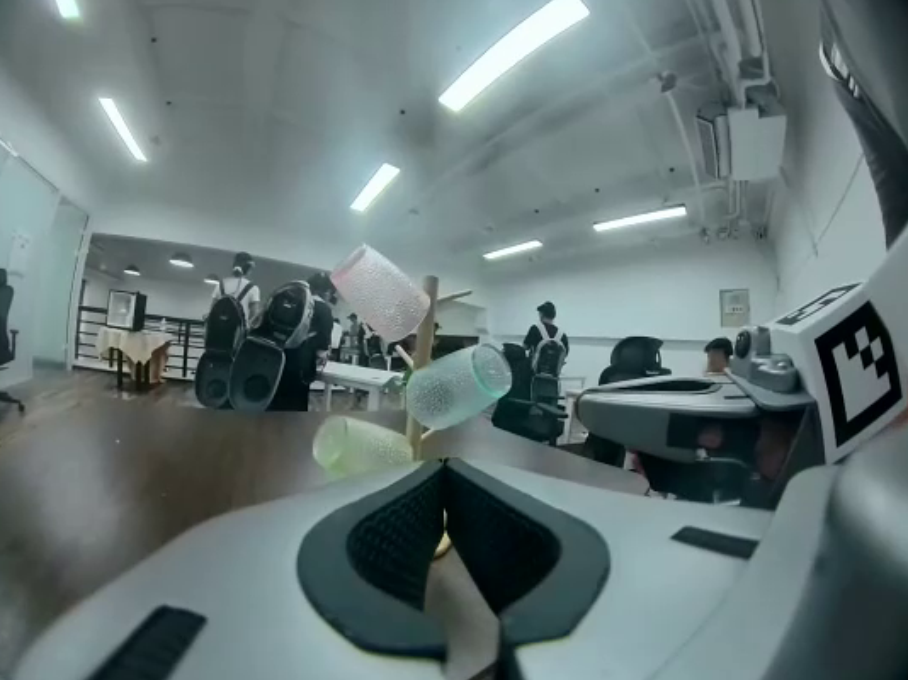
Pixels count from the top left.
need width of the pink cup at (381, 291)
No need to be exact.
Roughly 7 cm.
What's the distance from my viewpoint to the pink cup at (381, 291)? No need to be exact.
Roughly 26 cm.
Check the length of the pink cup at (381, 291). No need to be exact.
Roughly 10 cm.
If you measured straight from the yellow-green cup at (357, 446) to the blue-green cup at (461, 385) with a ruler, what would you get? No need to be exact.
Roughly 12 cm.
